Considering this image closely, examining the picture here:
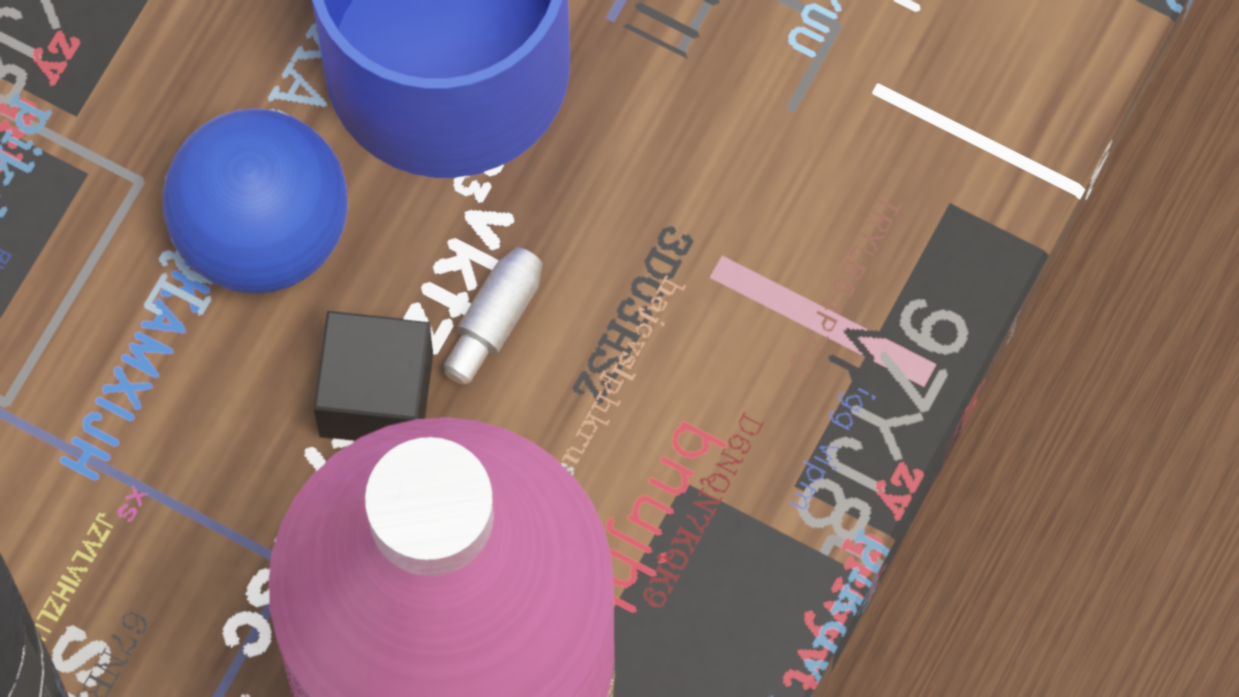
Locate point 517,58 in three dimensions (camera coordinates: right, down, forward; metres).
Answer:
(-0.031, -0.087, 1.409)

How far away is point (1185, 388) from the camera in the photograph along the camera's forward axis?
2.30m

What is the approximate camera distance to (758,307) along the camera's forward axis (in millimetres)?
1469

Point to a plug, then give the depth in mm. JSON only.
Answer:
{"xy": [494, 313], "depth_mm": 1453}

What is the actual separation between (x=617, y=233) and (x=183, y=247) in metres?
0.14

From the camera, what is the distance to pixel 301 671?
119.2cm

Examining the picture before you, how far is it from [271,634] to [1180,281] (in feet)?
3.17

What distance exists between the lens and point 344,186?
144.5 centimetres

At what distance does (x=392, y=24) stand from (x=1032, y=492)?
85.2 cm

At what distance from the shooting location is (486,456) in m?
1.18

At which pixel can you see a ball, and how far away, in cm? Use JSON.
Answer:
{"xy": [255, 200], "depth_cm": 142.1}

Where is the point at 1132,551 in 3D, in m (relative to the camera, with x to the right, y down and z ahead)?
(0.247, 0.098, 2.274)

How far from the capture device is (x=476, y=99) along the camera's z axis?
1.42 metres

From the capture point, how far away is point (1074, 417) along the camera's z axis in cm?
229.4

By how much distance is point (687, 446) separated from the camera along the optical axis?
145.5 centimetres

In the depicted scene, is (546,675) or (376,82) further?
(376,82)

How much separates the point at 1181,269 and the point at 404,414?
95.7cm

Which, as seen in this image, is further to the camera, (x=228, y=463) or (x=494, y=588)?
(x=228, y=463)
